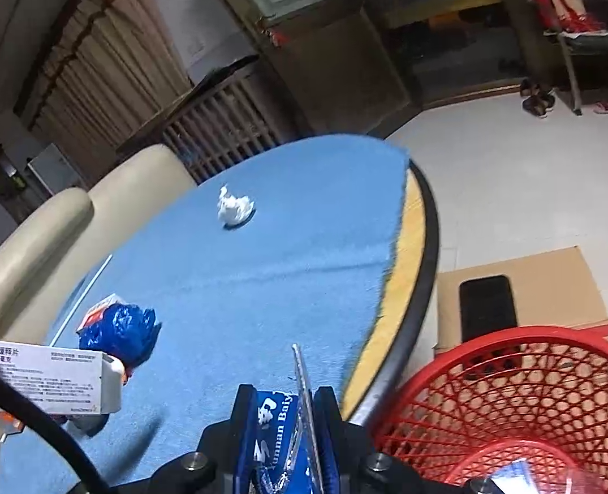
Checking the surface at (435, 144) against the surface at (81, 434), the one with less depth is the surface at (81, 434).
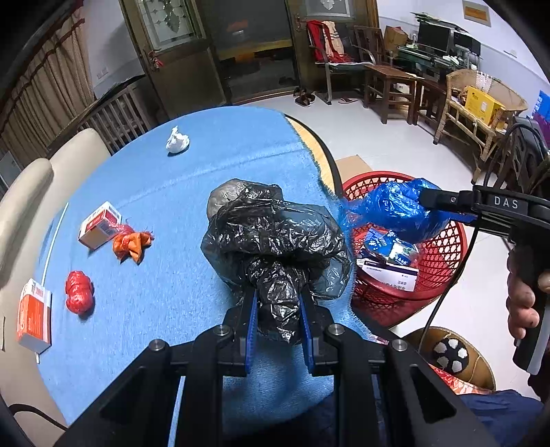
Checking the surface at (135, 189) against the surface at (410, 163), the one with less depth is the surface at (135, 189).
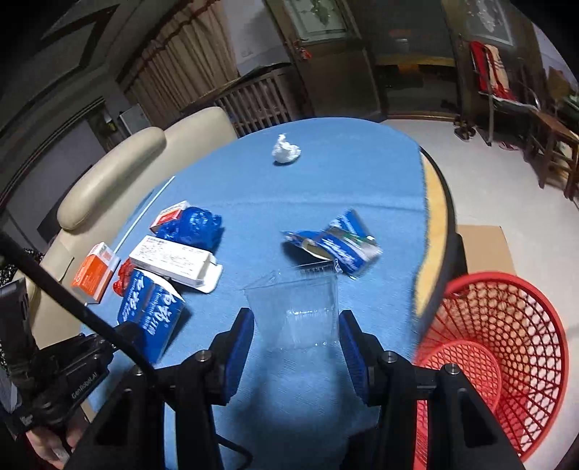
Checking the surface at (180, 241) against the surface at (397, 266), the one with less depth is the surface at (397, 266).
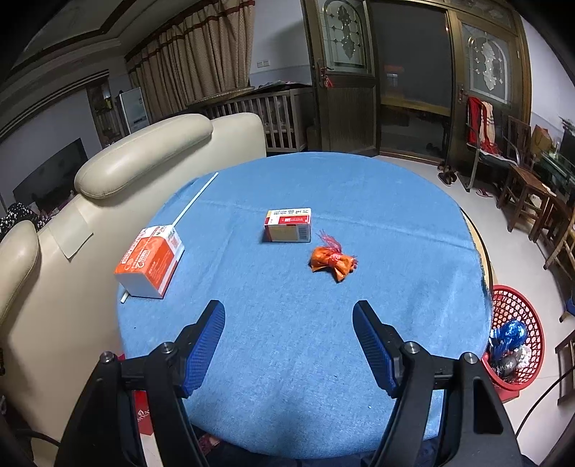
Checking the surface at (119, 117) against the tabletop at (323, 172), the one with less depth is the tabletop at (323, 172).
